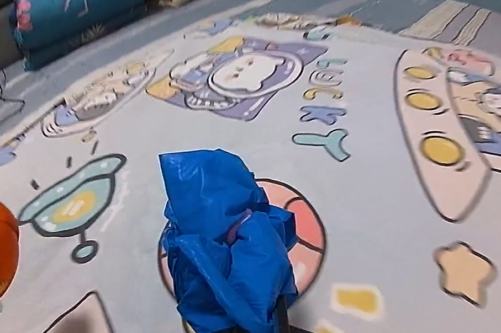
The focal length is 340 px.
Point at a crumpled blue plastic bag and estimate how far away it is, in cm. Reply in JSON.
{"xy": [225, 245], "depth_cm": 11.7}
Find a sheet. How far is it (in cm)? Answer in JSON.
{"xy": [427, 201], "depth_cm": 27.2}
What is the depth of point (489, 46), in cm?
61.8
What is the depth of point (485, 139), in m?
0.30
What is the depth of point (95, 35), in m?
1.16
